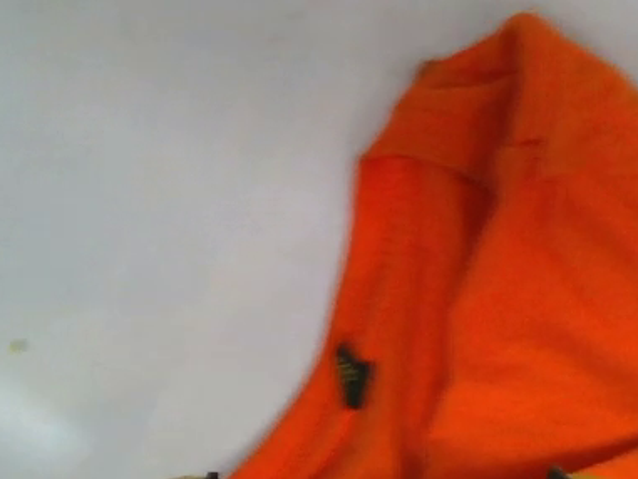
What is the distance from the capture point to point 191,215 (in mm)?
247

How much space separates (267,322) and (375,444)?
2.28 inches

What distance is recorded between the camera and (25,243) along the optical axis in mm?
258

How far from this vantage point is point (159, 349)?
0.803ft

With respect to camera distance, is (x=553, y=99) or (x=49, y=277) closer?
(x=553, y=99)

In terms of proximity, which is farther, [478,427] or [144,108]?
[144,108]

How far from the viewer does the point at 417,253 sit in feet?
0.734

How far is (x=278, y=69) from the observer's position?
9.68 inches

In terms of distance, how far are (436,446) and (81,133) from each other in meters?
0.175

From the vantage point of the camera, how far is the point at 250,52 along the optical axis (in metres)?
0.248

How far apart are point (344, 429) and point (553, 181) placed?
0.109m

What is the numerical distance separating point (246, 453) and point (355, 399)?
0.152 ft

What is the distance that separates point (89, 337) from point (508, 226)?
0.515 feet

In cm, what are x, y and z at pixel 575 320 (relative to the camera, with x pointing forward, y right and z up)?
(21.2, 8.5, -2.7)

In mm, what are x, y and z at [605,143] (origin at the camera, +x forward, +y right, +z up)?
(210, 94, 32)

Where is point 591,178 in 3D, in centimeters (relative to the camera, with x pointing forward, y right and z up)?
(21.1, 9.0, 2.0)

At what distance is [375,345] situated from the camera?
222 mm

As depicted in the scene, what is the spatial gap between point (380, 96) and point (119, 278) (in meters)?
0.117

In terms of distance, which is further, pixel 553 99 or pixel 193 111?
pixel 193 111

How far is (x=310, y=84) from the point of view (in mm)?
243

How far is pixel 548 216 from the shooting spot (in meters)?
0.213
